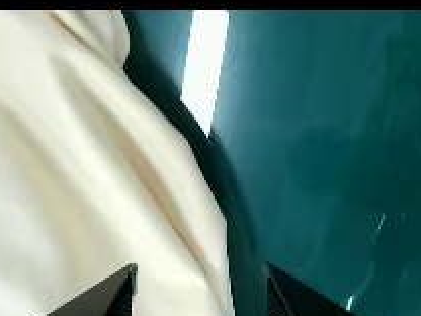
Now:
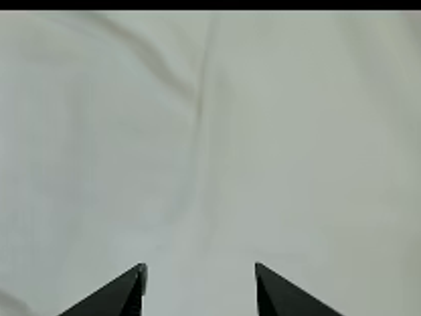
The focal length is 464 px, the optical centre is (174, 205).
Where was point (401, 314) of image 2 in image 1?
out of view
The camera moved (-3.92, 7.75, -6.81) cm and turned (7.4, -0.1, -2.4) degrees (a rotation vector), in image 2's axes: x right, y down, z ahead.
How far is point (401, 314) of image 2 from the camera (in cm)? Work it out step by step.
Match in image 1: out of view, so can't triangulate
Depth ≈ 32.3 cm
